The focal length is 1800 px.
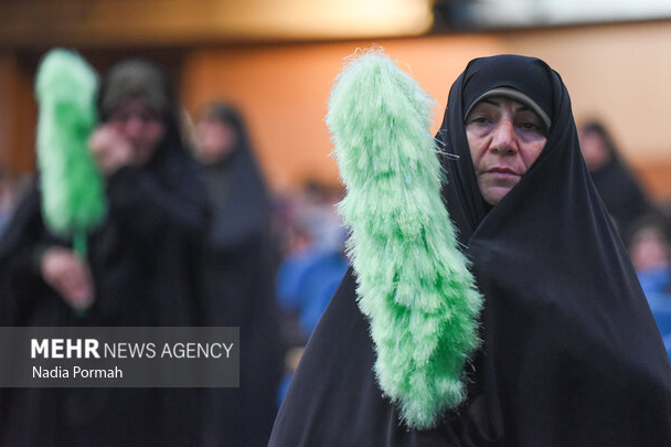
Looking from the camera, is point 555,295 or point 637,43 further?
point 637,43

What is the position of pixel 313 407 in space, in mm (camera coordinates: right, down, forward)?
(-40, 346, 3375)

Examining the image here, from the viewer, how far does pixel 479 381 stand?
10.8 feet

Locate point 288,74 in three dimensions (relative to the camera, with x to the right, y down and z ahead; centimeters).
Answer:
(-66, -211, 2542)

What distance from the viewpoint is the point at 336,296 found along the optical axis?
3514 millimetres

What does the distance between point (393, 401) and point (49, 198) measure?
132 inches

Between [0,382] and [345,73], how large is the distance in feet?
10.2

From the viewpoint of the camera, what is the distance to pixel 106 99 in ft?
22.5

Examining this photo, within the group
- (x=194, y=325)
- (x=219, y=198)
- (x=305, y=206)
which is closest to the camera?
(x=194, y=325)

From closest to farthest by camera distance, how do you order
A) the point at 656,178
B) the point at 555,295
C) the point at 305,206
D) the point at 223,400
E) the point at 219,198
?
1. the point at 555,295
2. the point at 223,400
3. the point at 219,198
4. the point at 305,206
5. the point at 656,178

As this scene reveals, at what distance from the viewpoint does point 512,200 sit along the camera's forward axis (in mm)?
3328

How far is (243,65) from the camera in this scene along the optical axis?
25.4 meters

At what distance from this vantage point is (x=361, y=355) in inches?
134

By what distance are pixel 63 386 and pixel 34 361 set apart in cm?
21

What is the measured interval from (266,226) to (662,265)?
2.53 metres

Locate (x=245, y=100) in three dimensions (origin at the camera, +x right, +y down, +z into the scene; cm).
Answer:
(-129, -175, 2567)

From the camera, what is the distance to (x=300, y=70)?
25313 millimetres

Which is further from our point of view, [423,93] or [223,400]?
[223,400]

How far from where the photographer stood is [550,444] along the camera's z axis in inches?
124

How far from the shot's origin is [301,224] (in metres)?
16.9

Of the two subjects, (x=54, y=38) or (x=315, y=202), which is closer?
(x=315, y=202)

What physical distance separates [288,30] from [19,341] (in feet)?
61.0

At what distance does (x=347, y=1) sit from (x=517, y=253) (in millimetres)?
20969
